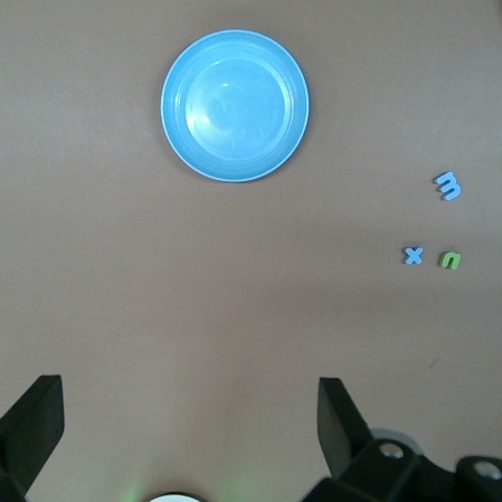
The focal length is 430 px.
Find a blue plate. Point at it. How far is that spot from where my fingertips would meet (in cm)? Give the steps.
Where the fingertips would meet: pixel (189, 402), depth ~ 16.4 cm
Blue plate: pixel (234, 94), depth ~ 59.6 cm
Ahead = object depth - fingertip depth = 59.6 - 16.4 = 43.2 cm
Right of the fingertips ~ 3.4 cm
Down from the fingertips ~ -26.1 cm
Distance = sqrt(ahead**2 + right**2 + down**2) = sqrt(43.2**2 + 3.4**2 + (-26.1)**2) = 50.6 cm
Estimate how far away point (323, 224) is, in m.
0.626
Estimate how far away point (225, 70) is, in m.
0.591
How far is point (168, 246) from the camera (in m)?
0.637
